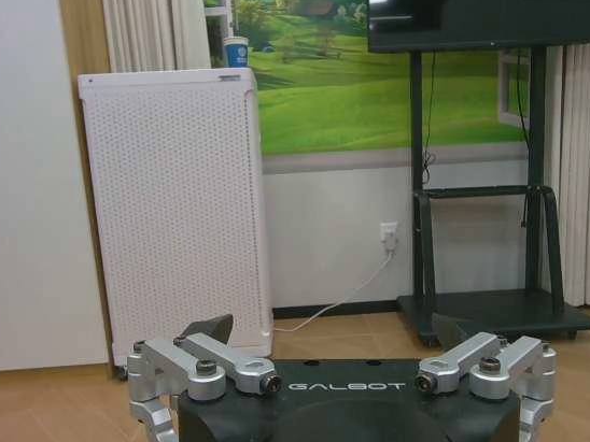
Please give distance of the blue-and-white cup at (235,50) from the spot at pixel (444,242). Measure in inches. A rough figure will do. I get 49 inches.
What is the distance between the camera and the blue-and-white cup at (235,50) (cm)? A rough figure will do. It's roughly 145 centimeters from the lens.
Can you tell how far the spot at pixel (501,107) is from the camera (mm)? I'd say 1880 millimeters.
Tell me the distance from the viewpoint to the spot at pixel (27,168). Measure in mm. Close to 1406 millimeters.
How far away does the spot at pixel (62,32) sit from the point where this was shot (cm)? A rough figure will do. 135 centimeters from the camera.
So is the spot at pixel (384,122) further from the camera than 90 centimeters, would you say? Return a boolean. True
